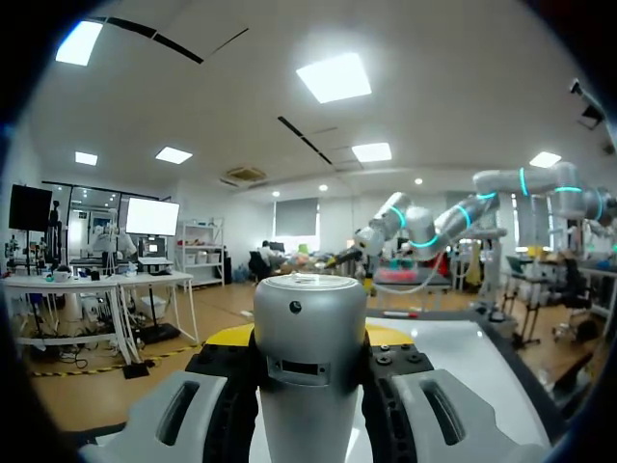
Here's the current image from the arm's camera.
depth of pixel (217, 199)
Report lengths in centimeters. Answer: Approx. 485 centimeters.
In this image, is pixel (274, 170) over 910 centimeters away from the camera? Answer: No.
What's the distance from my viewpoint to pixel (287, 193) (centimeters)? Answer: Approx. 529 centimeters.
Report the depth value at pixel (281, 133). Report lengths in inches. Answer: Approx. 105 inches.
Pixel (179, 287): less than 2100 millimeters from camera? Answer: No.
